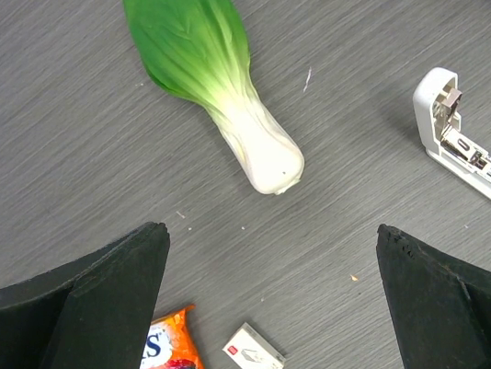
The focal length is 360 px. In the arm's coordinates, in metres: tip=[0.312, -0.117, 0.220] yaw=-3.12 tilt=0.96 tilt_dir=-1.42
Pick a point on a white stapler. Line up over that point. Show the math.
White stapler: pixel (437, 96)
Where the gripper would land: (309, 220)
Error right in the image: about 0.091 m
Error up in the image: about 0.082 m
Image right, in the arm's axes = (cos(yaw), sin(yaw)) = (cos(-3.12), sin(-3.12)) = (-1.000, -0.022)
Image up, in the arm's axes = (-sin(yaw), cos(yaw)) = (0.022, -1.000)
Move = error right * image right + error up * image up = 0.091 * (-1.000, -0.022) + 0.082 * (0.022, -1.000) = (-0.089, -0.084) m
Target = tip + move = (0.312, -0.117) + (-0.089, -0.084) = (0.223, -0.201) m
Distance to move = sqrt((-0.089)^2 + (-0.084)^2) = 0.122 m
Already lined up (within 0.02 m)? 0.122 >= 0.02, so no
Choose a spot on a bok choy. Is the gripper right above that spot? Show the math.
Bok choy: pixel (188, 31)
Where the gripper would land: (309, 220)
Error right in the image: about -0.097 m
Error up in the image: about 0.160 m
Image right, in the arm's axes = (cos(yaw), sin(yaw)) = (cos(-3.12), sin(-3.12)) = (-1.000, -0.022)
Image up, in the arm's axes = (-sin(yaw), cos(yaw)) = (0.022, -1.000)
Move = error right * image right + error up * image up = -0.097 * (-1.000, -0.022) + 0.160 * (0.022, -1.000) = (0.101, -0.158) m
Target = tip + move = (0.312, -0.117) + (0.101, -0.158) = (0.413, -0.275) m
Distance to move = sqrt(0.101^2 + (-0.158)^2) = 0.188 m
Lined up (within 0.02 m)? 0.188 >= 0.02, so no
